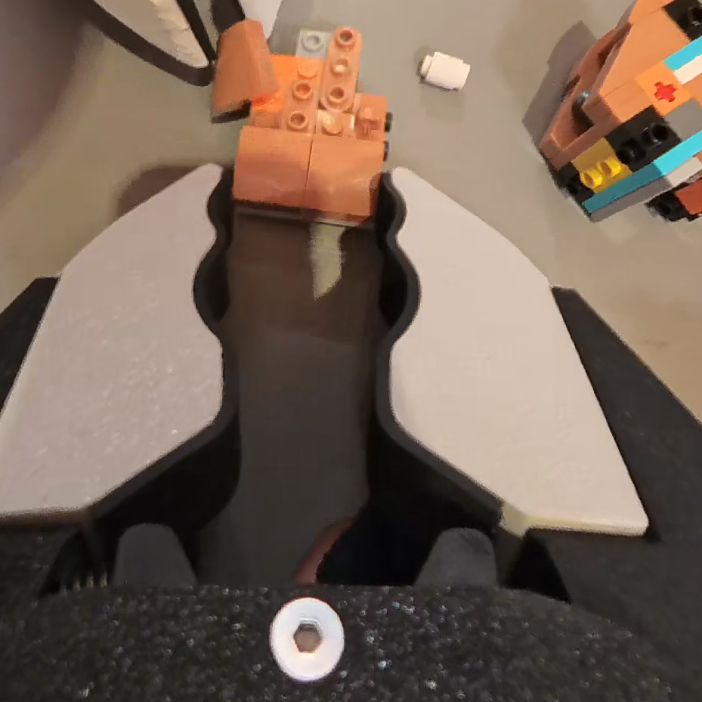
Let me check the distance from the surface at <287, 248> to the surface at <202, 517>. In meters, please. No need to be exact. My estimate is 0.08 m.
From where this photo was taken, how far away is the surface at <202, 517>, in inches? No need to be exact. 3 in or so.
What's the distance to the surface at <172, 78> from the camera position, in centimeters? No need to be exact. Looks like 14 cm.
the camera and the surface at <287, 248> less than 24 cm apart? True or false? True
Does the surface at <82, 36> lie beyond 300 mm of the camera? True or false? False
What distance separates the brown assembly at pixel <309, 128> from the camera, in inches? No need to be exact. Roughly 5 in.
